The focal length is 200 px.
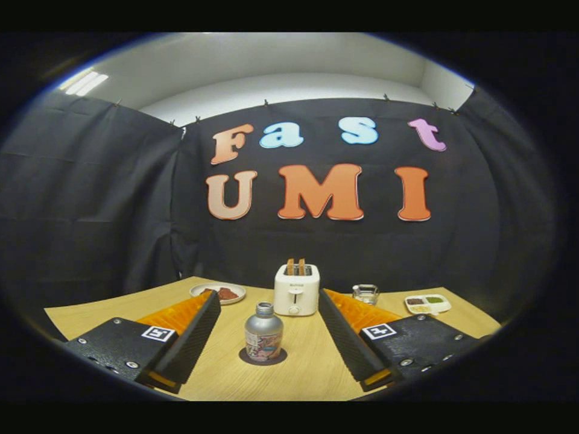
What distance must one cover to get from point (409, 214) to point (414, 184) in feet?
0.50

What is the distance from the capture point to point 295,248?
83.9cm

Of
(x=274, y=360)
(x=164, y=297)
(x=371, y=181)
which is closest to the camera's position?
(x=274, y=360)

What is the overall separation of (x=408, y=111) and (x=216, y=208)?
1.14m

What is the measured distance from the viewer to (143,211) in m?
0.79

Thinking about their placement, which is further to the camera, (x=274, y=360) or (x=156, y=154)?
(x=156, y=154)

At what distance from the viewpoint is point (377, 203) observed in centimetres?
76.2

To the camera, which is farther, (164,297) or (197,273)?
(197,273)

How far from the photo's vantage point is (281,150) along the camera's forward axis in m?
0.85

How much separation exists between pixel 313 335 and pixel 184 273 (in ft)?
2.52

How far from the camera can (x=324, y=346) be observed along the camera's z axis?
35.7 cm

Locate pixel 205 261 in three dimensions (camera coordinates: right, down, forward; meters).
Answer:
(-0.435, 0.266, 0.941)

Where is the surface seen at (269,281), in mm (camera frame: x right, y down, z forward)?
(-85, 343, 864)

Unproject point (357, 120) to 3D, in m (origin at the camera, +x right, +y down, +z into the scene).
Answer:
(0.330, -0.513, 0.778)

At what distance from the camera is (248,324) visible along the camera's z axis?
285 mm

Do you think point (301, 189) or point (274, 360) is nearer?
point (274, 360)

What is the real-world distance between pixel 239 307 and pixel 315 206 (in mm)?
533

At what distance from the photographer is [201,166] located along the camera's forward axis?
0.96m

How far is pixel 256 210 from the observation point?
878mm

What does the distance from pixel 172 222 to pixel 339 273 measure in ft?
2.86

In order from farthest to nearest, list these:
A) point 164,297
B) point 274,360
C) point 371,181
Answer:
point 371,181
point 164,297
point 274,360

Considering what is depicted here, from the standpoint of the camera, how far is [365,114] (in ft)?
2.51

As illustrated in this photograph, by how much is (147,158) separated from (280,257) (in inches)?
35.01
